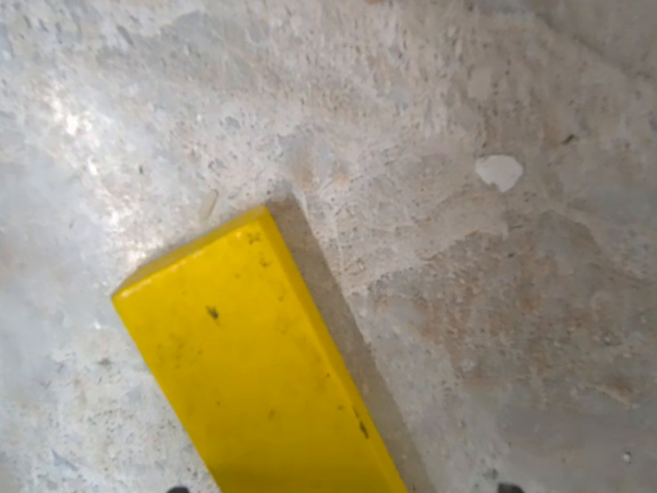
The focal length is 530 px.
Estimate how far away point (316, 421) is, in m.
0.10
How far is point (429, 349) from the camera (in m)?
0.11
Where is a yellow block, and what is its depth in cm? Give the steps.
Position in the image: (218, 310)
Opposite edges: (223, 492), (369, 417)
Size in the image = √((369 − 223)² + (492 − 417)²) = 164 px
Physical size ≈ 3.0 cm
Distance from the camera = focal length × physical size ÷ size in the image = 530 × 3.0 ÷ 164 = 9.7 cm
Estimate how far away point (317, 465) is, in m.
0.10
